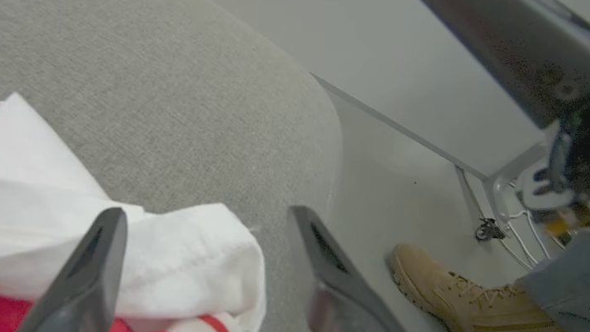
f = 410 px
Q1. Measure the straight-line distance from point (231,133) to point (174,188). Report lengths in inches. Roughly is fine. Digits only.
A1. 3

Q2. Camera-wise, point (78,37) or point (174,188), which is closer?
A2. point (174,188)

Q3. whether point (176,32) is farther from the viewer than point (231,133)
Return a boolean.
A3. True

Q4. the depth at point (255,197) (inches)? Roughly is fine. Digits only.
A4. 10

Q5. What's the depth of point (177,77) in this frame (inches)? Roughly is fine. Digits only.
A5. 11

